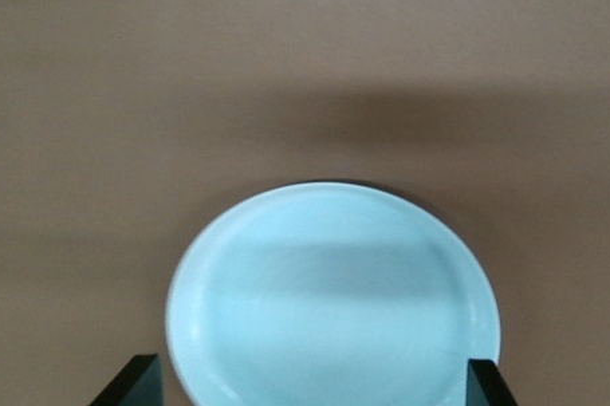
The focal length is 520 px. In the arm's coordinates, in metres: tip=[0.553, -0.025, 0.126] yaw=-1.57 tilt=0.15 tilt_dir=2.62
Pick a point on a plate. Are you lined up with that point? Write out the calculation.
Plate: pixel (330, 311)
Going straight down, the gripper lands at: (348, 235)
Error right in the image: about -0.011 m
Error up in the image: about -0.048 m
Image right, in the arm's axes = (cos(yaw), sin(yaw)) = (cos(-1.57), sin(-1.57)) = (0.001, -1.000)
Image up, in the arm's axes = (-sin(yaw), cos(yaw)) = (1.000, 0.001)
Move = error right * image right + error up * image up = -0.011 * (0.001, -1.000) + (-0.048) * (1.000, 0.001) = (-0.048, 0.011) m
Target = tip + move = (0.553, -0.025) + (-0.048, 0.011) = (0.505, -0.014) m
Length of the move = sqrt((-0.048)^2 + 0.011^2) = 0.049 m
Lined up (within 0.02 m)? 0.049 >= 0.02, so no
